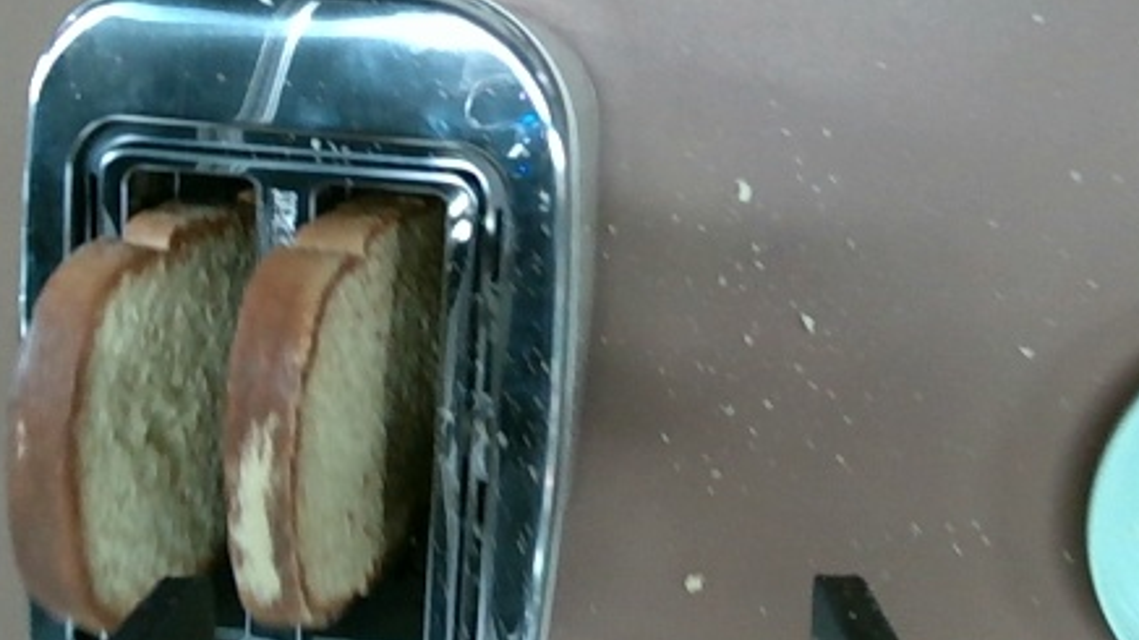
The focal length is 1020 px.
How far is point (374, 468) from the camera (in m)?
0.285
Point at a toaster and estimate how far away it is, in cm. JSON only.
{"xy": [286, 74], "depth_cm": 26.2}
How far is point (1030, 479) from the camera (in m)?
0.457
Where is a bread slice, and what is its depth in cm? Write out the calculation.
Location: (116, 406)
Opposite edges: (100, 630), (143, 212)
Span in the image = √((143 − 100)² + (630 − 212)²) = 420 px
Actual span ≈ 10.5 cm
Distance = focal length × actual span ÷ span in the image = 1020 × 10.5 ÷ 420 = 25.5 cm
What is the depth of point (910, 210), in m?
0.442
